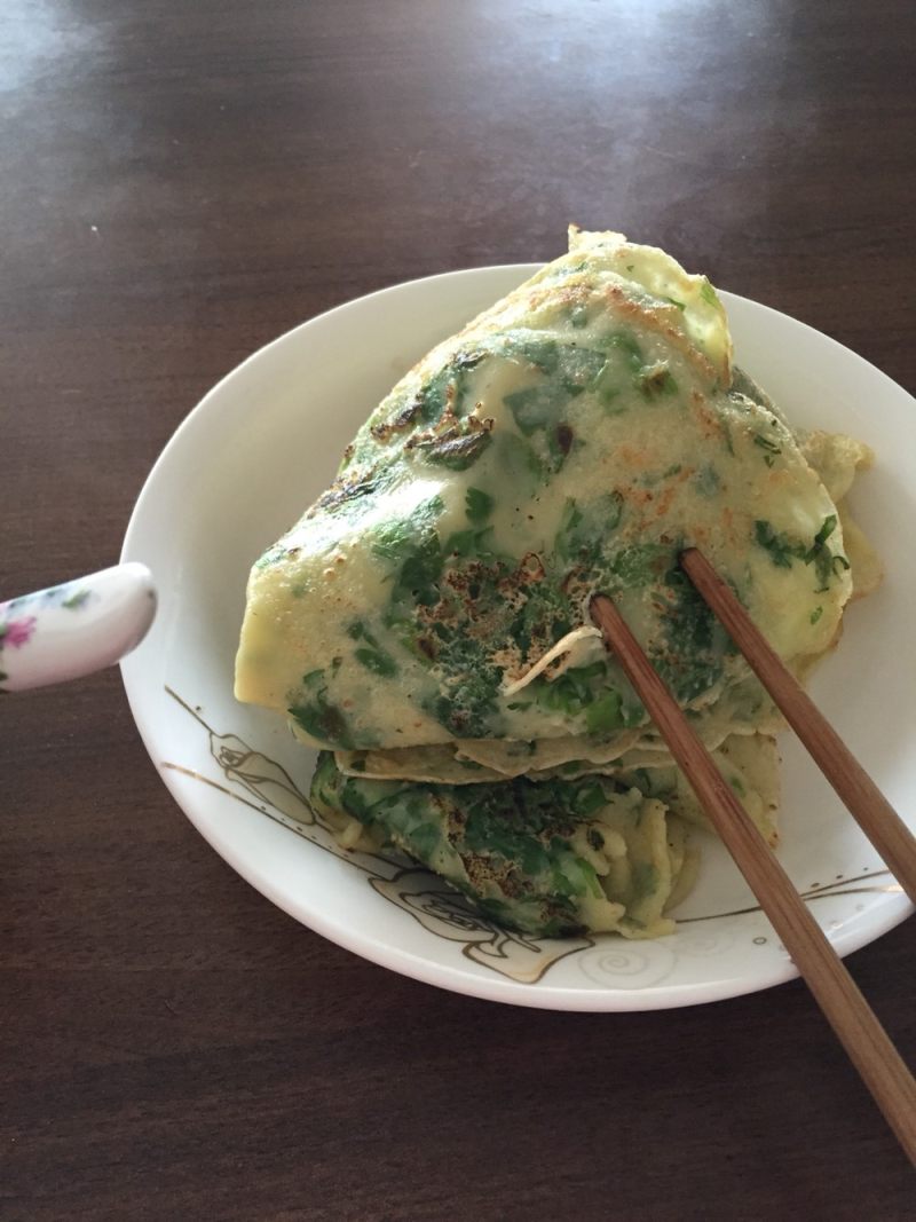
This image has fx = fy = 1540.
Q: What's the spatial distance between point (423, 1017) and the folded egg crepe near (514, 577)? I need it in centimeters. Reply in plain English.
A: Estimated: 10 cm.
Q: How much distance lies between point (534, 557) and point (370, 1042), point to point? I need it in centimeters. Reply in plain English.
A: 11 cm
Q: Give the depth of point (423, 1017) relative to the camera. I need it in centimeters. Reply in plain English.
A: 34 cm, roughly.
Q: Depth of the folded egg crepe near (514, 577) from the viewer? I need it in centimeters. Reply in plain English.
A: About 34 cm from the camera.
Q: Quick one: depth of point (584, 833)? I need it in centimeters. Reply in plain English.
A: Somewhere near 35 cm.
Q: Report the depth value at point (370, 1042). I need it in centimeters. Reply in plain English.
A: Roughly 34 cm.
